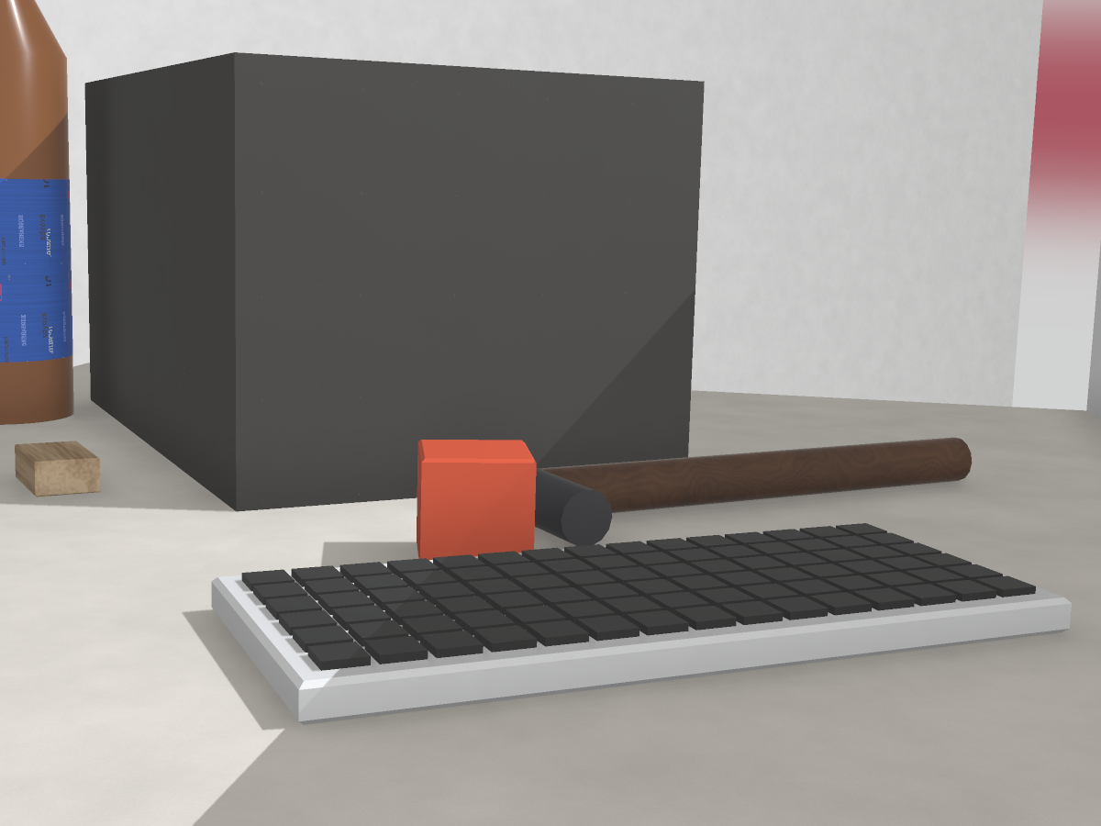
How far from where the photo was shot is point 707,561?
61.2cm

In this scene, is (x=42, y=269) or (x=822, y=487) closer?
(x=822, y=487)

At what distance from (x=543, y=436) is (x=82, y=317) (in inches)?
124.02

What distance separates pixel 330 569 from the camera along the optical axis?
1.914 ft

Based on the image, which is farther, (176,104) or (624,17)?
(624,17)

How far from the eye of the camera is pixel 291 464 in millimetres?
760

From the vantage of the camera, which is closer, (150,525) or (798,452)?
(150,525)

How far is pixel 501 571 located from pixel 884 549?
16.7 centimetres

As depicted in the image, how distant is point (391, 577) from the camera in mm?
574

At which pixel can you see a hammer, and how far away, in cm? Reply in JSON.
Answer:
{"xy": [733, 480], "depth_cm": 78.8}

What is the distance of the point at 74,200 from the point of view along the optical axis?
3.696 meters

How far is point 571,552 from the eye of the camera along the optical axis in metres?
0.623

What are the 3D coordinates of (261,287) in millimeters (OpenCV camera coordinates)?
(-139, -61, 740)

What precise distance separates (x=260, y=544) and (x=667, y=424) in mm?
264

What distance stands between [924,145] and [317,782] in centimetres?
529.3

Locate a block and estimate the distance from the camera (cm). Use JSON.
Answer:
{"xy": [57, 468], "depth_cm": 77.3}

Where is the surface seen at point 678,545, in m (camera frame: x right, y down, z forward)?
(0.053, 0.055, 0.637)

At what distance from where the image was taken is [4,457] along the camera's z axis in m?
0.869

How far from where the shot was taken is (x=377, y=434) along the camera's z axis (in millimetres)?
779
